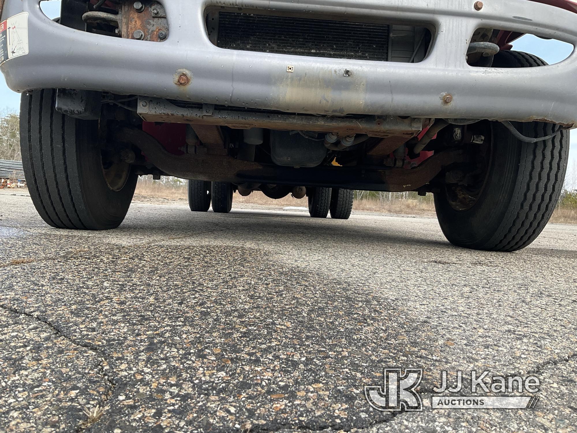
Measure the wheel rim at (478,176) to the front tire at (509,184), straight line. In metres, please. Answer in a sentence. A string stretched from the wheel rim at (478,176) to the front tire at (509,184) would measure 0.27 m.
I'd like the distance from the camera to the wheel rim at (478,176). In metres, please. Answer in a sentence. From where the picture was taken, the wheel rim at (478,176) is about 2.44 m away.
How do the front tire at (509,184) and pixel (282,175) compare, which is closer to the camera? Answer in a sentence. Of the front tire at (509,184) and pixel (282,175), nearest the camera position is the front tire at (509,184).
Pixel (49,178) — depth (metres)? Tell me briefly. From the lens, pixel (49,178) is about 2.06 m away.
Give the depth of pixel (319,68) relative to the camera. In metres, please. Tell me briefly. The range from the camera to pixel (319,68) is 1.59 m.
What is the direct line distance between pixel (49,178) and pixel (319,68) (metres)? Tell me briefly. Between pixel (49,178) and pixel (319,68), the distance is 1.28 m.
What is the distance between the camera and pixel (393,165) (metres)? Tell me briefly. Pixel (393,165) is at a depth of 2.53 m.
